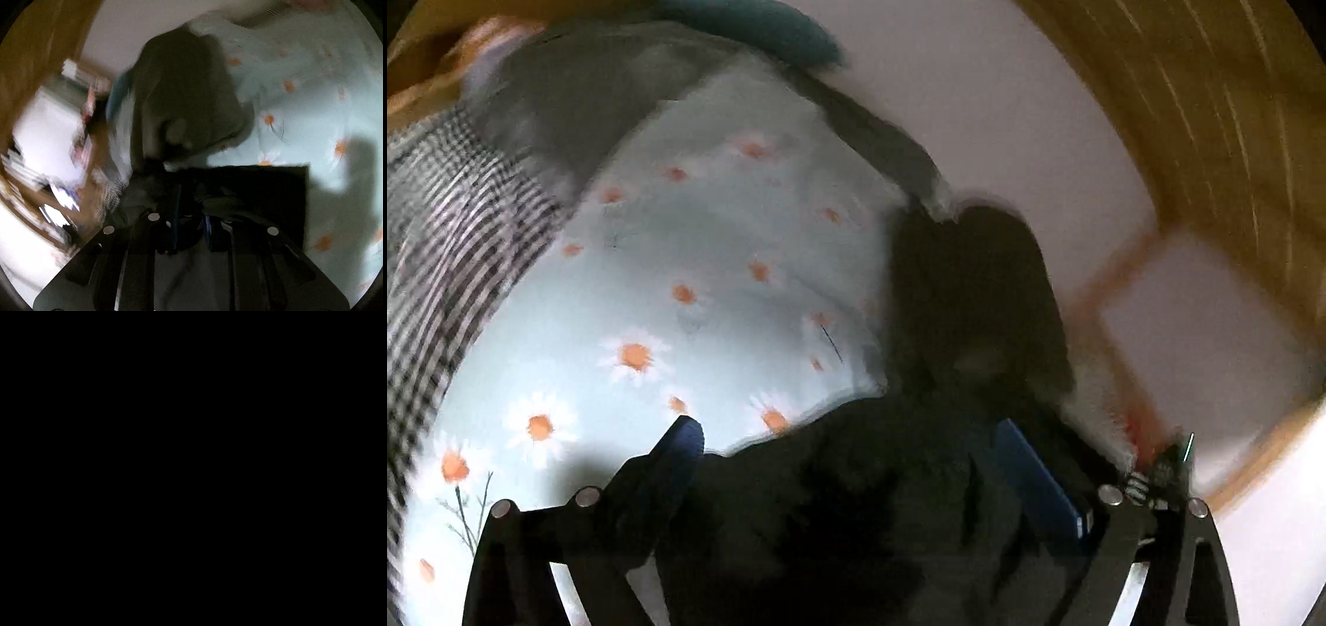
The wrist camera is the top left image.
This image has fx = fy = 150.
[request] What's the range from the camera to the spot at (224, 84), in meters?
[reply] 0.294 meters.
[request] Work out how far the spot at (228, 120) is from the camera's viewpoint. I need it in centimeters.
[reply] 28.3 centimeters.
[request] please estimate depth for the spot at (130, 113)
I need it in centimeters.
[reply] 67.9 centimeters.
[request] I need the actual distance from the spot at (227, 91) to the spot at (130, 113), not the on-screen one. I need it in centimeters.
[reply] 55.3 centimeters.
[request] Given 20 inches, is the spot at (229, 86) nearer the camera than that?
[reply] Yep.
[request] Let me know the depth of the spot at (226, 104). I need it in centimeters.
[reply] 28.5 centimeters.
